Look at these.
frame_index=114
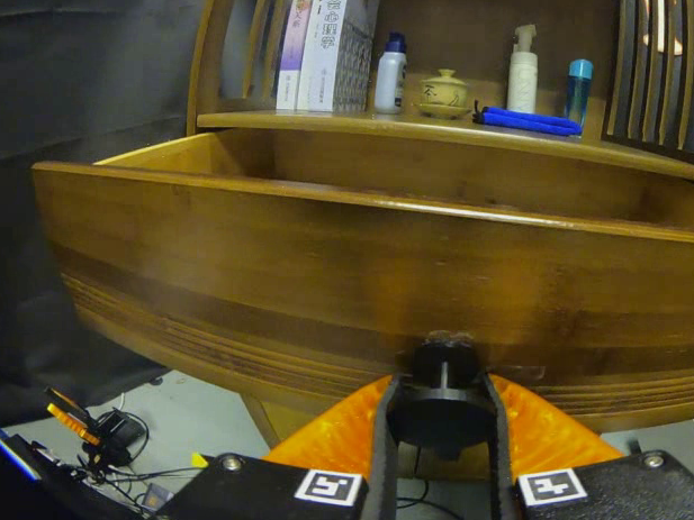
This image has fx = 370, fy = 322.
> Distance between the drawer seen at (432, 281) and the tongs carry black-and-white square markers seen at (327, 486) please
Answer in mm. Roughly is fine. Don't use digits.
Ninety-one millimetres
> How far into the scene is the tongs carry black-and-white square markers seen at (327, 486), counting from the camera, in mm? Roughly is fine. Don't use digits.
Sixty-eight millimetres
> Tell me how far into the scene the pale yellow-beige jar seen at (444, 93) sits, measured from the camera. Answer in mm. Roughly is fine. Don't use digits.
Four hundred forty millimetres
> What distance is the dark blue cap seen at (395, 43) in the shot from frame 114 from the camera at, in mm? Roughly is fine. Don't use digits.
Four hundred twenty-one millimetres
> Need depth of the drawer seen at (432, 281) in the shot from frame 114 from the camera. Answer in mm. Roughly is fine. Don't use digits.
One hundred thirty-four millimetres
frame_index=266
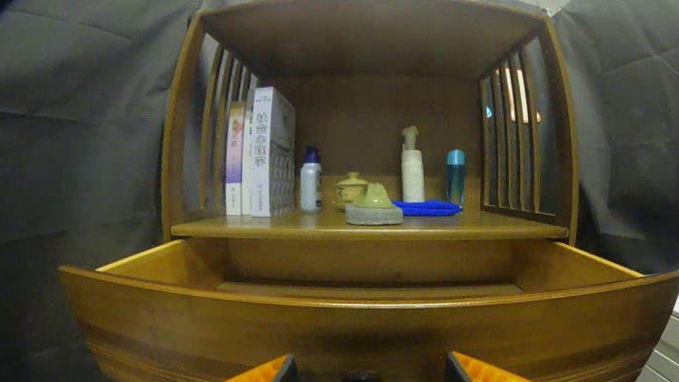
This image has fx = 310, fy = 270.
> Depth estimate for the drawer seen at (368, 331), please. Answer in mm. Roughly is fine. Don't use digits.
One hundred forty-six millimetres
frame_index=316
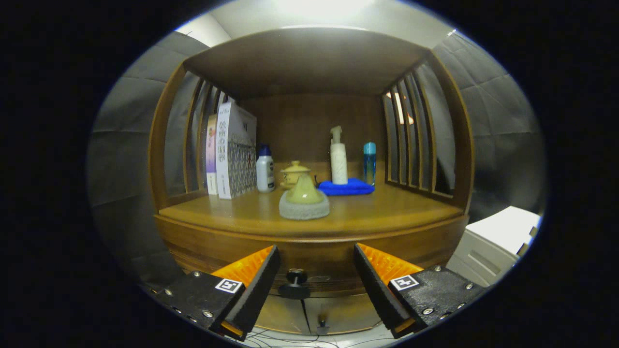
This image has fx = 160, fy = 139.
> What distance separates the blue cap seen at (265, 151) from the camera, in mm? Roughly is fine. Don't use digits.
Three hundred seventy-five millimetres
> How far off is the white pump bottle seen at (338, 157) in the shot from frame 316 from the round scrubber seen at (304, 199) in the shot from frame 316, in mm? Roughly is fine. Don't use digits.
Two hundred thirty-five millimetres
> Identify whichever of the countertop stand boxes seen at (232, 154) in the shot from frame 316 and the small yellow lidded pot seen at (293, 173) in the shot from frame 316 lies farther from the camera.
The small yellow lidded pot
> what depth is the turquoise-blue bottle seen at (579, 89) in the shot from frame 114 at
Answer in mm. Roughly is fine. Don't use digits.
Three hundred ninety-eight millimetres
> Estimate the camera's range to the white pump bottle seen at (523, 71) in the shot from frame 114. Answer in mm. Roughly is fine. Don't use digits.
Four hundred twenty-two millimetres
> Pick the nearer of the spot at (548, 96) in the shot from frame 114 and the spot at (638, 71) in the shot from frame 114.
The spot at (638, 71) in the shot from frame 114
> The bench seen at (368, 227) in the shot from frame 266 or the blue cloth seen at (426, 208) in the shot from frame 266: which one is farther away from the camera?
The blue cloth
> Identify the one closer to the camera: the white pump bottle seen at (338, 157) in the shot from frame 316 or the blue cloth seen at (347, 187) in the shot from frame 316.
The blue cloth
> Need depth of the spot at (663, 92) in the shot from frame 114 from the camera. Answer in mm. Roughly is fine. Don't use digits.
Two hundred eighty-six millimetres
